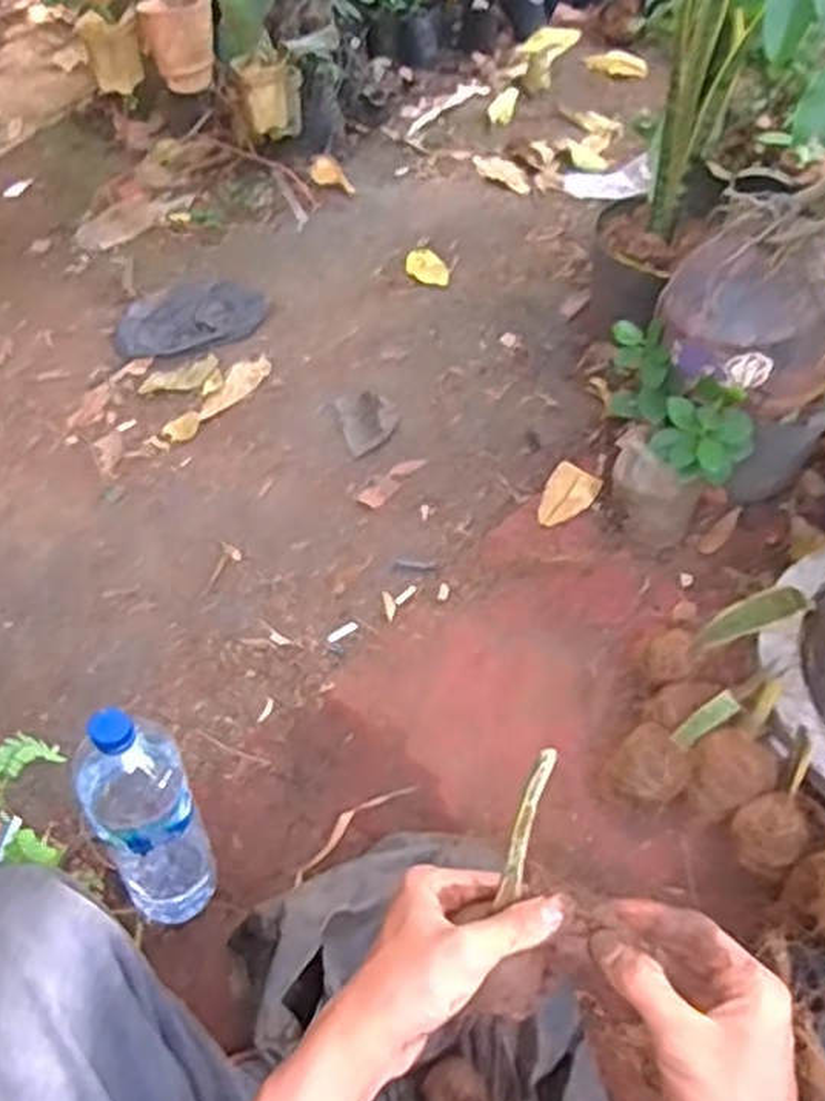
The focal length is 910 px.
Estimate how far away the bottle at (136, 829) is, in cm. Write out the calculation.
Edge pixels: (105, 708), (178, 926)
Actual size ≈ 19.5 cm
Size in pixels = √((178 − 105)² + (926 − 708)²) = 230 px
Depth = focal length × actual size / size in pixels = 910 × 19.5 / 230 = 77.2 cm
